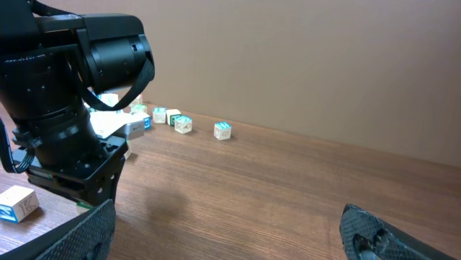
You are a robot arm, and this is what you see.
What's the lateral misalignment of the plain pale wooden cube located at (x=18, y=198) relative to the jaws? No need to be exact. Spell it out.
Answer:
left by twenty-six centimetres
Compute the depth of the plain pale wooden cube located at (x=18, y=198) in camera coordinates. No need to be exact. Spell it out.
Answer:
twenty-nine centimetres
